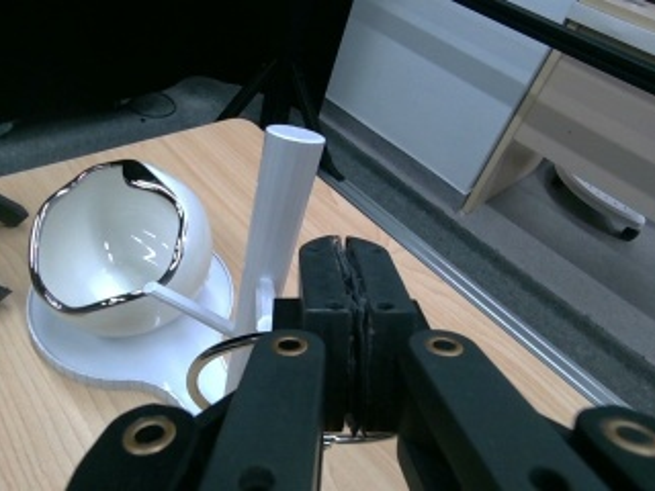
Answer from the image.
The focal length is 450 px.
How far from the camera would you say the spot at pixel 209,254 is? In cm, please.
34.2 centimetres
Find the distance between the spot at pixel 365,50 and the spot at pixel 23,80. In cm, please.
114.6 centimetres
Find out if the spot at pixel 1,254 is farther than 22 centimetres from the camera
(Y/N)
Y
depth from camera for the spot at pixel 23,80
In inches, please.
49.9 inches
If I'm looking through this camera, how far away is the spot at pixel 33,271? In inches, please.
11.8 inches
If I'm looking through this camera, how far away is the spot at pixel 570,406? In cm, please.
42.2 centimetres
